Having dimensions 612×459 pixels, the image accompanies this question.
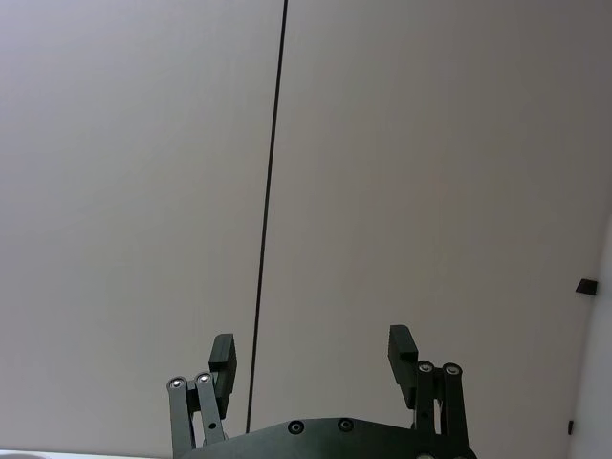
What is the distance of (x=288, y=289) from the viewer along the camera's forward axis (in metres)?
0.452

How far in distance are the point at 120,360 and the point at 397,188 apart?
39.1 centimetres

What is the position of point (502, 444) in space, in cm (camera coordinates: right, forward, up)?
(25.3, 47.3, -27.2)

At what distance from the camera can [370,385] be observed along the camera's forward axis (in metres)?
0.463

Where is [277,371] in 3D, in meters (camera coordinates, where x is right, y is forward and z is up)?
(-0.031, 0.460, -0.173)

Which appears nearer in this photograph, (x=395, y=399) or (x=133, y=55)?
(x=133, y=55)

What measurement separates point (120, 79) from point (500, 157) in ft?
1.476

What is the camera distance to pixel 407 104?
435 millimetres

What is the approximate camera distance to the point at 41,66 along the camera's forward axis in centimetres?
42.2

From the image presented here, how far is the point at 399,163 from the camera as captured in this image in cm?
44.0

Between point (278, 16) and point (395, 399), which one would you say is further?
point (395, 399)

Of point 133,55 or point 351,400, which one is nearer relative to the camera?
point 133,55

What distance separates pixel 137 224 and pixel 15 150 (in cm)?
16.1

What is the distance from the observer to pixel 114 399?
0.456 meters

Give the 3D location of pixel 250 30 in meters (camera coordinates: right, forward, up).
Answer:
(-0.061, 0.426, 0.228)

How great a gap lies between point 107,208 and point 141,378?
0.208 m

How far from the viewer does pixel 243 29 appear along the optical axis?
16.76 inches

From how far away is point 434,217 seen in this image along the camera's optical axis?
447mm

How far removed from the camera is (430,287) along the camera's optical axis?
0.454 metres

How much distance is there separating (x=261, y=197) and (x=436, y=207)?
207mm

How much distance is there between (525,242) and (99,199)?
1.666ft
